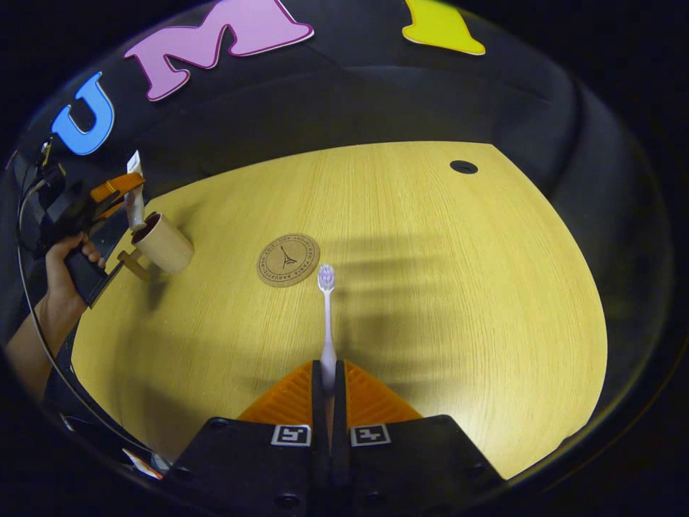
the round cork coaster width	0.09 metres
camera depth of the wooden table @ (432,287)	0.23 metres
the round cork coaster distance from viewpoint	0.31 metres
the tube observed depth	0.27 metres
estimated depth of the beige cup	0.31 metres
